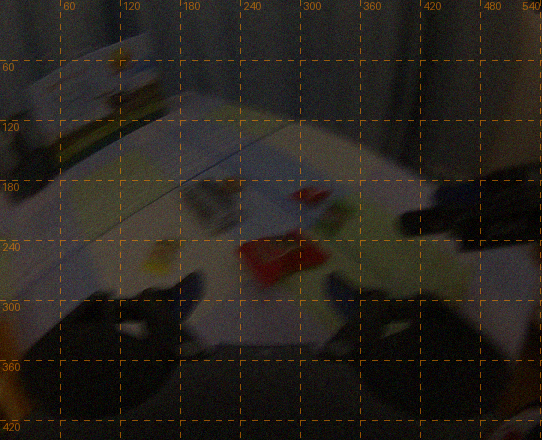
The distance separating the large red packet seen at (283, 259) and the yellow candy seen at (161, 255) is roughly 4.8 inches.
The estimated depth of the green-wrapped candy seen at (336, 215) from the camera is 9.9 inches.
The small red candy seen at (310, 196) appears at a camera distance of 10.6 inches.
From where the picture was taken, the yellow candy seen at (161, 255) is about 9.2 inches away.
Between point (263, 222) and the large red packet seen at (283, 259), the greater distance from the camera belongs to point (263, 222).
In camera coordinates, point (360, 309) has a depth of 3.1 inches.
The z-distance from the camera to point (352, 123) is 40.4 inches.
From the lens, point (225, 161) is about 13.9 inches away.
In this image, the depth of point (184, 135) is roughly 16.8 inches.
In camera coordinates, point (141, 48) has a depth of 15.3 inches.
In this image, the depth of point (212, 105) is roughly 20.6 inches.
